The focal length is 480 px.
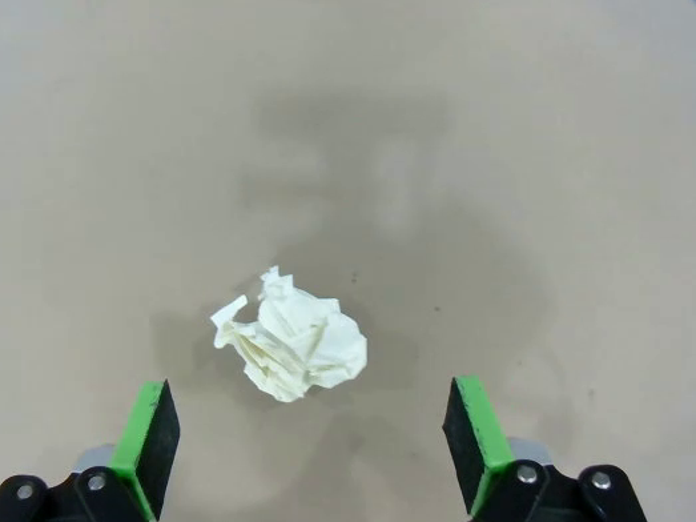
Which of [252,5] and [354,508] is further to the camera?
[354,508]

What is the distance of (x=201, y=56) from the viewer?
0.191 meters

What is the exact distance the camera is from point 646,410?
0.208 metres

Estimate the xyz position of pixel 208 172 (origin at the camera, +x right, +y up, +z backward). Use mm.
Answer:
(-59, 38, -197)

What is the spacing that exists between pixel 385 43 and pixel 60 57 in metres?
0.156

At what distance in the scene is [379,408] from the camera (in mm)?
208

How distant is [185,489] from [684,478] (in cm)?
28.0

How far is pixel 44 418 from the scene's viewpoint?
0.213 meters

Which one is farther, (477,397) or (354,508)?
(354,508)

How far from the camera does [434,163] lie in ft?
0.643

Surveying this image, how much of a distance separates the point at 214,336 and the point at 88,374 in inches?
2.85

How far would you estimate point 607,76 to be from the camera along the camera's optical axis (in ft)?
0.625

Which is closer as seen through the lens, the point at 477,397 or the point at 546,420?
the point at 477,397

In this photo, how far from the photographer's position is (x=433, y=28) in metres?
0.190

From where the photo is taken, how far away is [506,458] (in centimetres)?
9.8

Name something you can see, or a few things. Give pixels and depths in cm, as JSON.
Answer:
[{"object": "crumpled paper ball", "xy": [292, 350], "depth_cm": 18.1}]

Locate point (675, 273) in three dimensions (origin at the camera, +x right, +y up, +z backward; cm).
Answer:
(16.2, -0.7, -20.0)

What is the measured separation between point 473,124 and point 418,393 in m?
0.118
